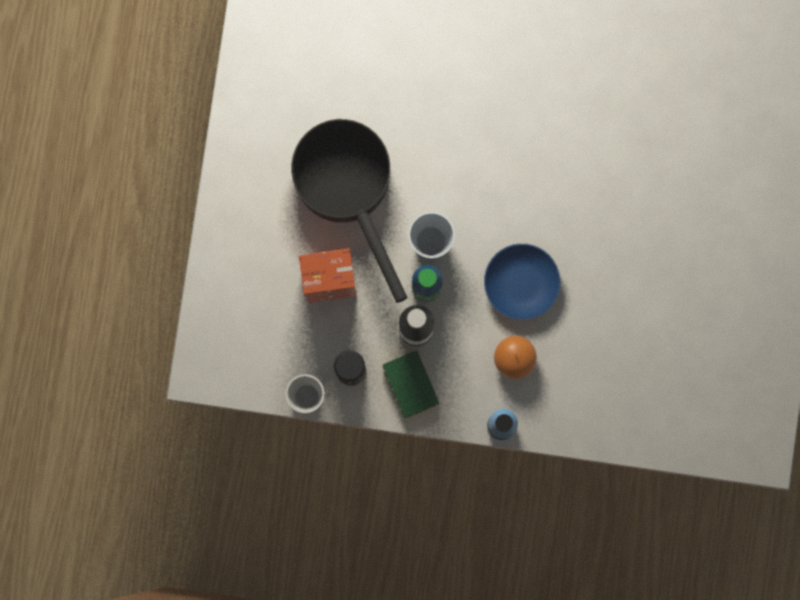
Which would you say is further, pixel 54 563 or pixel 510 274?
pixel 54 563

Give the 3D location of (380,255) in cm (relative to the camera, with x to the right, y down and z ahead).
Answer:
(-3.3, -7.5, 438.9)

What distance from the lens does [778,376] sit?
4479mm

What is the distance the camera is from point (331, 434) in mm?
5121

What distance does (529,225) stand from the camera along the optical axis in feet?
14.78

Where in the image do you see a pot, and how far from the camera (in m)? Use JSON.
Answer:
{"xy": [346, 181], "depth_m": 4.507}

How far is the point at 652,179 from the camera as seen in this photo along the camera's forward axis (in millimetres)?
4510

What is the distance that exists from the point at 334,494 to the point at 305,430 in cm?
13.8

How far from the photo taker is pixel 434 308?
4.49 metres

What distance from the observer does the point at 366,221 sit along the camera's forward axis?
4406 millimetres

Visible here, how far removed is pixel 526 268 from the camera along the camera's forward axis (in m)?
4.49

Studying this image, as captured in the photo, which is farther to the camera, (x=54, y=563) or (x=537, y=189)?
(x=54, y=563)

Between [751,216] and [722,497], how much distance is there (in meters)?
0.81

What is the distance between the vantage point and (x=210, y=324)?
4.49 metres

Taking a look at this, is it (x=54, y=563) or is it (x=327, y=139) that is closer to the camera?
(x=327, y=139)

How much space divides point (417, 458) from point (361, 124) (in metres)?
0.93

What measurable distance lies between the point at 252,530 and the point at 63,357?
0.51m

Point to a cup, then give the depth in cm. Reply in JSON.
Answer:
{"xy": [305, 393], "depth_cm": 447.5}

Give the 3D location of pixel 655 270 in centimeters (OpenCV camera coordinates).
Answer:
(44.2, -5.1, 449.6)
